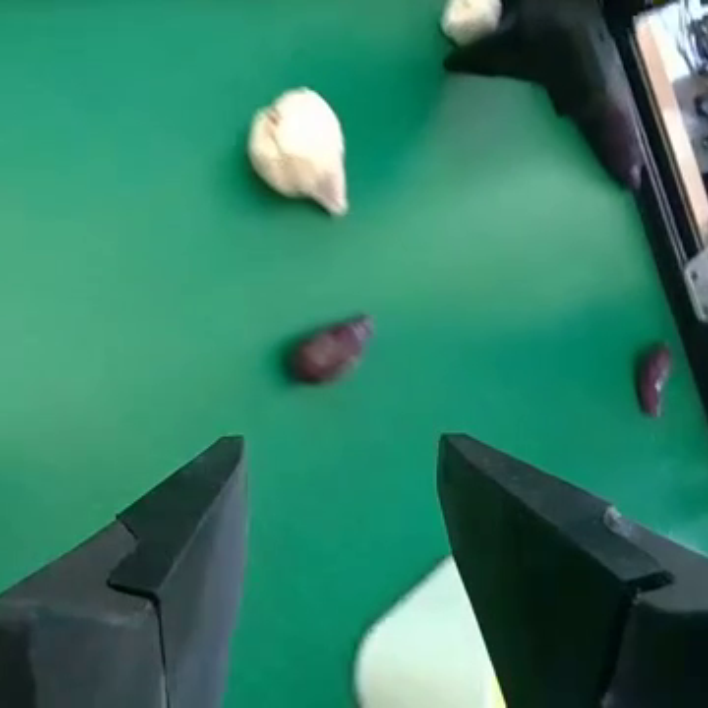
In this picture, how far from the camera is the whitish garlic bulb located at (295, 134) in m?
0.284 m
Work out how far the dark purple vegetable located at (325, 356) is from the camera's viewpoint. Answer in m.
0.291 m
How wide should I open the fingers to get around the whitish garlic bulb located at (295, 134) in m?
0.043 m
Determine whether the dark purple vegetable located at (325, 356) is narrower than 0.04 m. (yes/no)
yes
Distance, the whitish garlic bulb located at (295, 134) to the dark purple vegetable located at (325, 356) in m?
0.100 m
